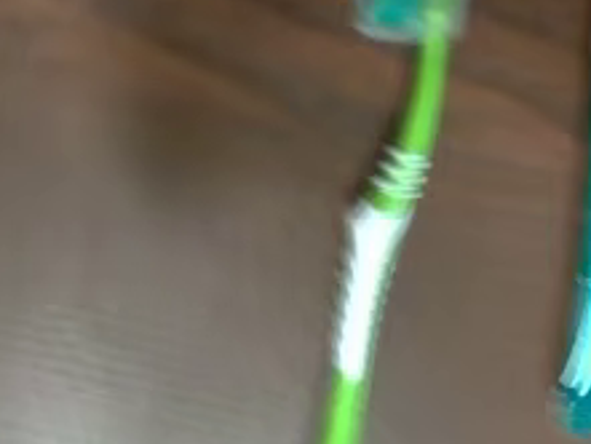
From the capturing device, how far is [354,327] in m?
0.20

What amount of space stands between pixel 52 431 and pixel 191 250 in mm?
53

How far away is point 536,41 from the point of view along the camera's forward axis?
195 mm

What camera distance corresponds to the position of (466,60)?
0.638 ft

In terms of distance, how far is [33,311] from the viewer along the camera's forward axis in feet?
0.64

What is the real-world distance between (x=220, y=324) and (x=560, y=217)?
8.2 cm

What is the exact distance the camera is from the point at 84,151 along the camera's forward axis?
19.1 cm

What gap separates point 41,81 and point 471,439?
0.423 ft

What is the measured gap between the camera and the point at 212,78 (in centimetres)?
19.1

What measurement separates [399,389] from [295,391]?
0.02 meters

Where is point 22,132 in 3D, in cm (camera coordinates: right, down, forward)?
(-6.0, -2.0, 19.0)

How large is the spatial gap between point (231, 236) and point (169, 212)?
0.048ft

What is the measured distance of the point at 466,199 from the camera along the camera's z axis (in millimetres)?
199

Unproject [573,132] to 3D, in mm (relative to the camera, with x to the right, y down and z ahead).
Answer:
(64, -21, 198)

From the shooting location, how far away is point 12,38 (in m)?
0.19

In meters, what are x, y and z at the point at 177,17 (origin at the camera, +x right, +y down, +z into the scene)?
(-0.026, -0.045, 0.188)

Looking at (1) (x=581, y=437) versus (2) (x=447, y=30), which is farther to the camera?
(1) (x=581, y=437)

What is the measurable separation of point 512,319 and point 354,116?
0.06 meters

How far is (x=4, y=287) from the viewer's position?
0.638 feet
